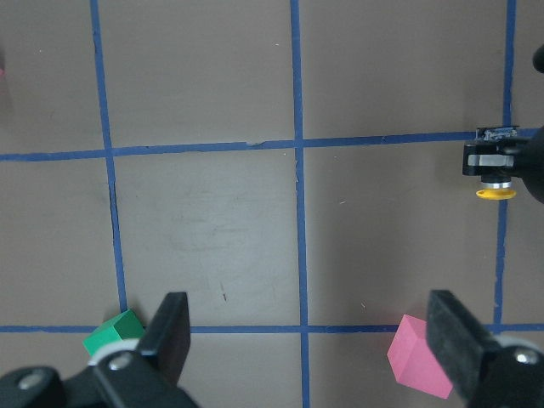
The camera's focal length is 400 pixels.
Question: Along the tool's pointing axis, how far past the tip is the pink cube @ (416, 367)? Give it in centimeters.
Answer: 25.3 cm

Question: Operator question: how far should I jog the arm left/right and up/down to center on the green cube @ (125, 326)? Give it in centimeters.
Answer: Left by 21.4 cm, down by 18.7 cm

Question: How far must you still advance to be level with the green cube @ (125, 326)? Give it in centimeters.
Answer: 30.9 cm

Question: what sideways move puts the gripper in line with the pink cube @ (416, 367)? Give it in centimeters.
Answer: Right by 13.8 cm

Question: Camera frame question: should the TCP go up or down to point at the pink cube @ (416, 367)?
Answer: Down

